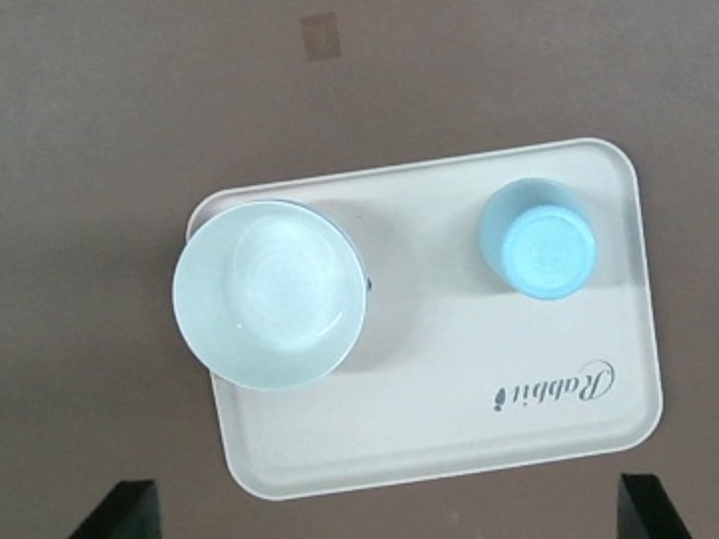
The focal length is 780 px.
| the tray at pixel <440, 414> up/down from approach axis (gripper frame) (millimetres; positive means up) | -122 |
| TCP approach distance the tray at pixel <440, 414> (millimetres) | 370 |
